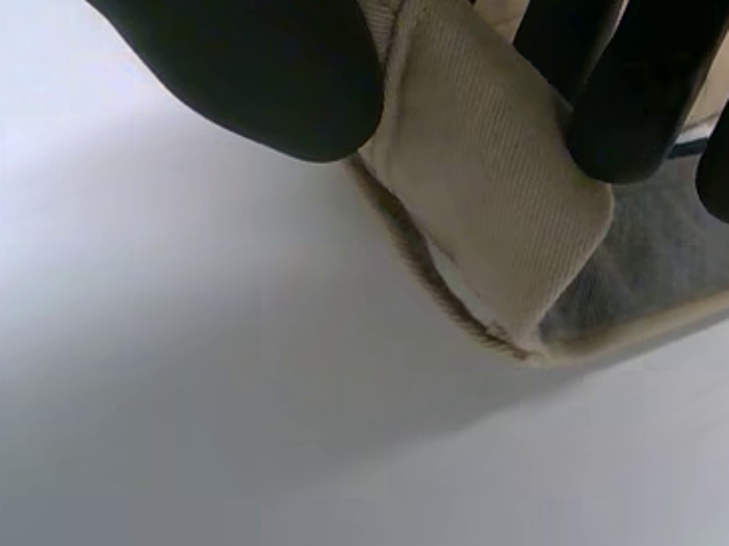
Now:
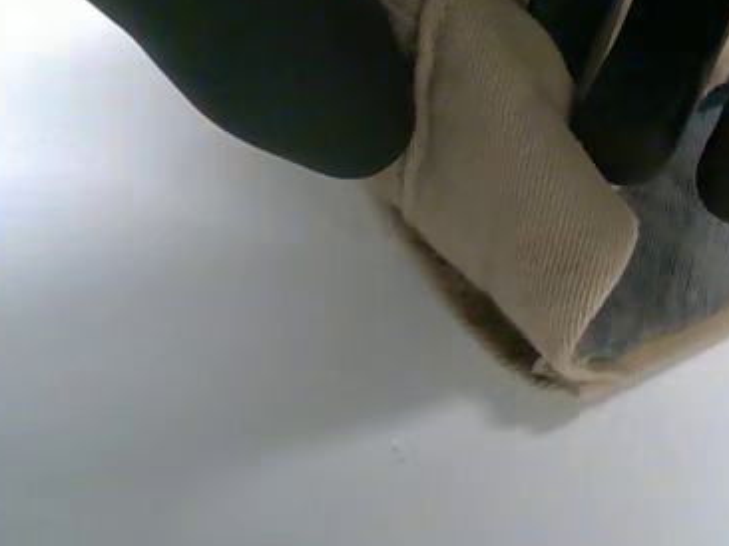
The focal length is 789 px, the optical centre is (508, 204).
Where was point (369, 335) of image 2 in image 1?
out of view
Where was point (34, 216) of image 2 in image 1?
out of view
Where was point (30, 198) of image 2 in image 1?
out of view
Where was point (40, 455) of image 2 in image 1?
out of view
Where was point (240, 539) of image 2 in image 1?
out of view
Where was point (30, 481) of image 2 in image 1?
out of view
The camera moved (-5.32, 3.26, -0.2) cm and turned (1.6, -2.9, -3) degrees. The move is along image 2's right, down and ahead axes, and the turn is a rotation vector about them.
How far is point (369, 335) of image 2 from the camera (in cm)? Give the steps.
In image 1: out of view, so can't triangulate
Depth ≈ 12.2 cm
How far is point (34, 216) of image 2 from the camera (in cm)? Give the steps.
In image 1: out of view, so can't triangulate
Depth ≈ 11.1 cm
